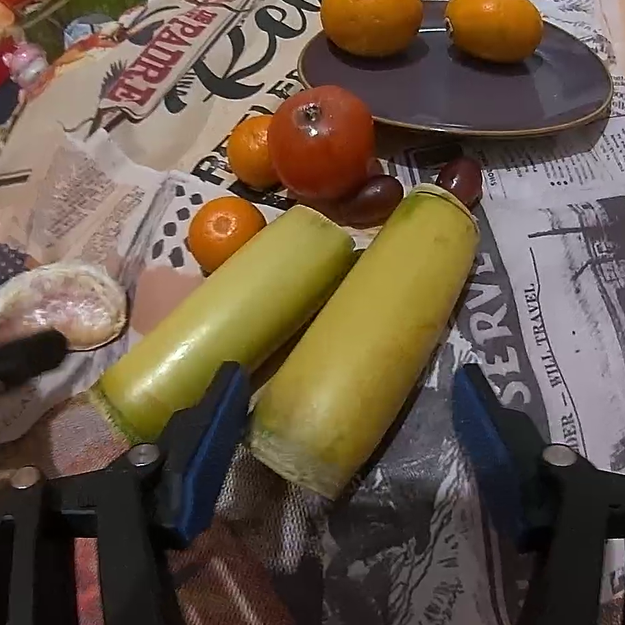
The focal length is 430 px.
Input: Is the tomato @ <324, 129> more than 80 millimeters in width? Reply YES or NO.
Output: NO
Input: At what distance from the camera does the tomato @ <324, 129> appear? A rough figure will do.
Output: 161 millimeters
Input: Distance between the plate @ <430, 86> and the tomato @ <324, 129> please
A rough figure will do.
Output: 108 millimeters
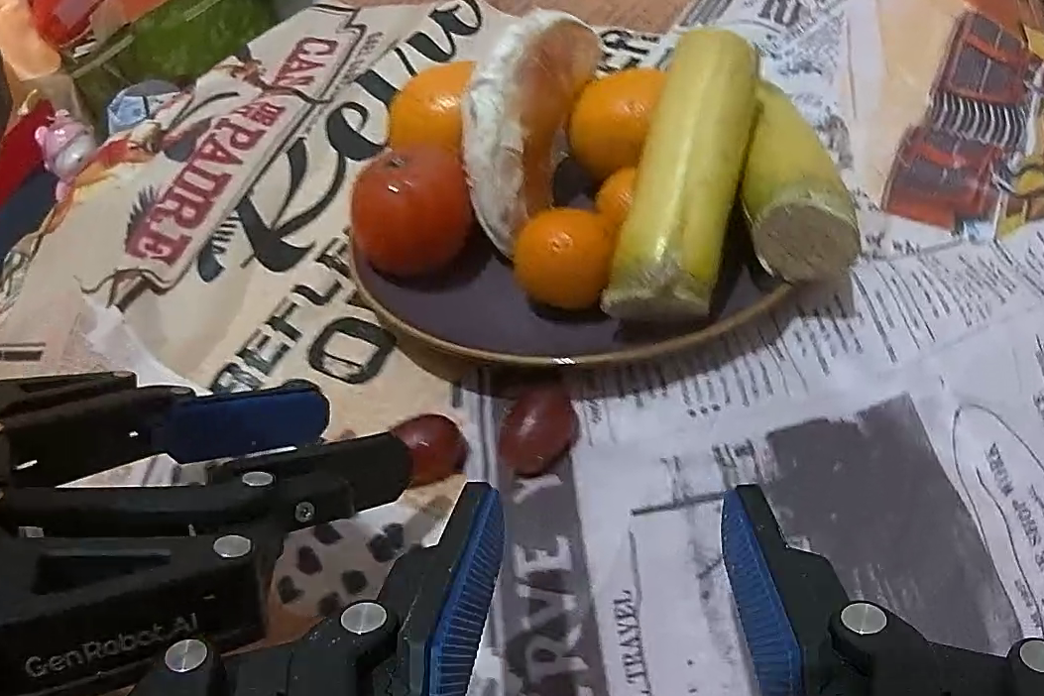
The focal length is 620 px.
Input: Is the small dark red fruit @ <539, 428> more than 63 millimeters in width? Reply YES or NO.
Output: NO
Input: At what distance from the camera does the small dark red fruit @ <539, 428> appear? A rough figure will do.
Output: 177 millimeters
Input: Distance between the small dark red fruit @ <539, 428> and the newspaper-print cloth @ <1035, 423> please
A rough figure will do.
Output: 162 millimeters
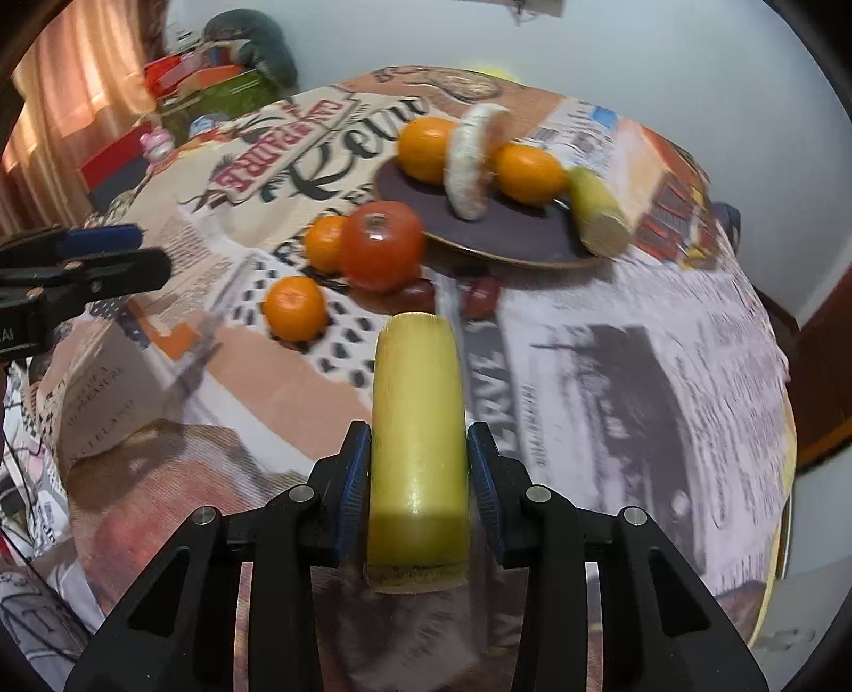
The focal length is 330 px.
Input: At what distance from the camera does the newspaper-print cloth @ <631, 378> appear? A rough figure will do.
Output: 163 millimeters
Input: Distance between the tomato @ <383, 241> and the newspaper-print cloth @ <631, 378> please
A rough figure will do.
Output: 158 millimeters
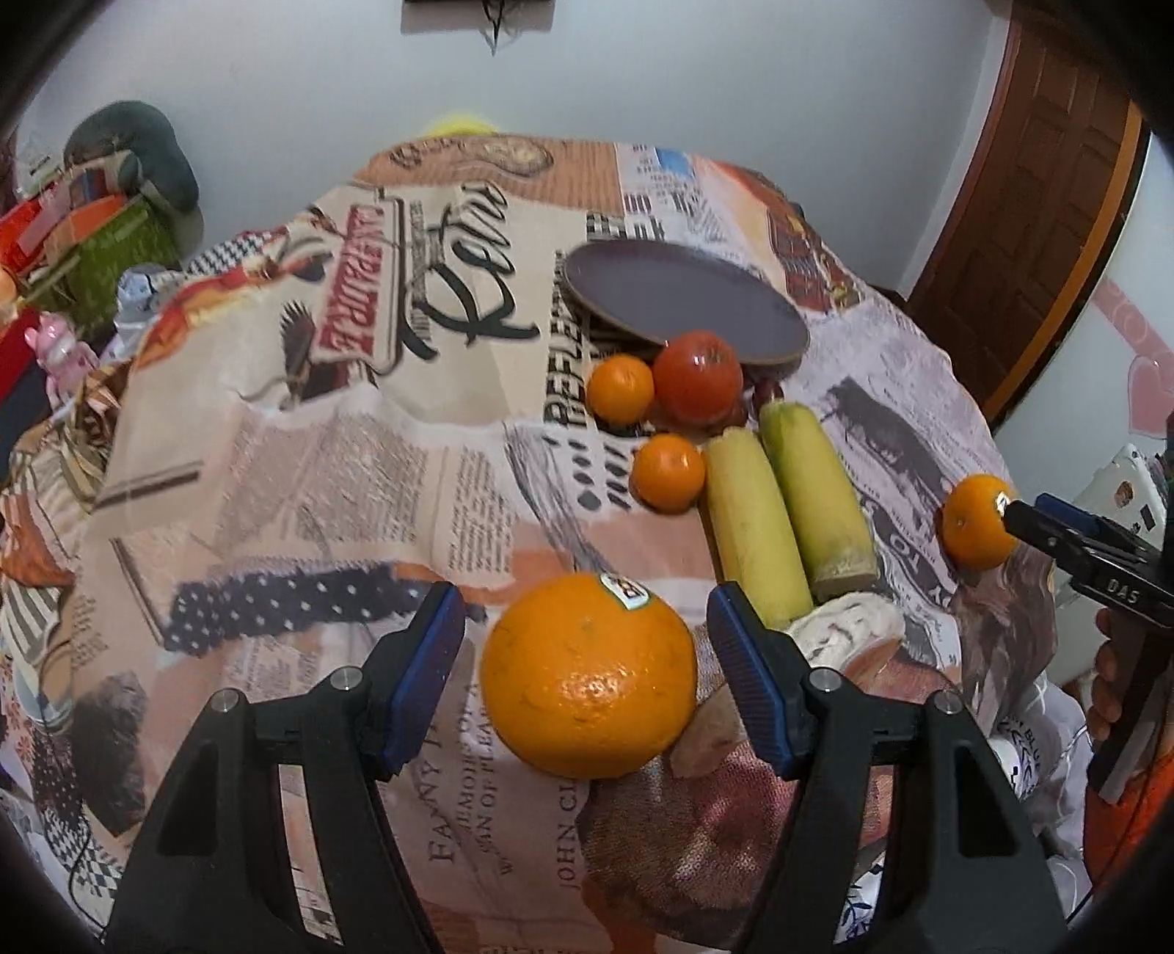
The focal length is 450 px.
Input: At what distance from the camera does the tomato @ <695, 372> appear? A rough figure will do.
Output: 217 millimeters
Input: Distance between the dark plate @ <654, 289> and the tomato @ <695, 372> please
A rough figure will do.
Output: 150 millimeters
